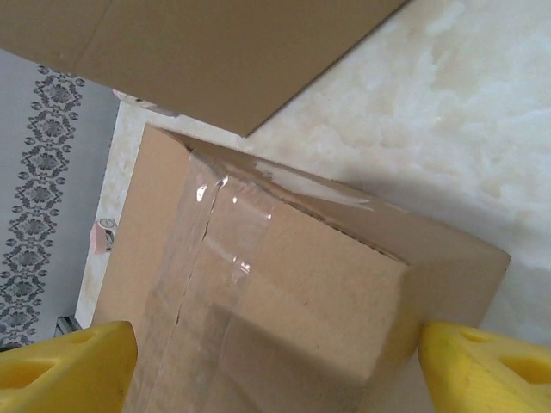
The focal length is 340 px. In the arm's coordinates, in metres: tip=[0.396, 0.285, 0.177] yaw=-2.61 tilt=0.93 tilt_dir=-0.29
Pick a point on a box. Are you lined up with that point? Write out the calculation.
Box: pixel (328, 323)
Spot straight below the gripper: (449, 297)
Error right in the picture ~ 0.015 m (measured in the arm's xy plane; from this camera angle, the point appears left of the landing spot)
Error up in the picture ~ 0.005 m (measured in the arm's xy plane; from this camera angle, the point appears below the landing spot)
Picture right, in the arm's axes = (cos(yaw), sin(yaw)) = (cos(-2.61), sin(-2.61)) = (-0.862, -0.507)
Picture up, in the arm's axes = (-sin(yaw), cos(yaw)) = (0.507, -0.862)
Move = error right * picture right + error up * picture up = 0.015 * (-0.862, -0.507) + 0.005 * (0.507, -0.862) = (-0.010, -0.012) m
Goal = tip + move = (0.396, 0.285) + (-0.010, -0.012) = (0.386, 0.273) m
Distance to move = sqrt((-0.010)**2 + (-0.012)**2) = 0.016 m
Lined up (within 0.02 m)? 0.016 < 0.02, so yes
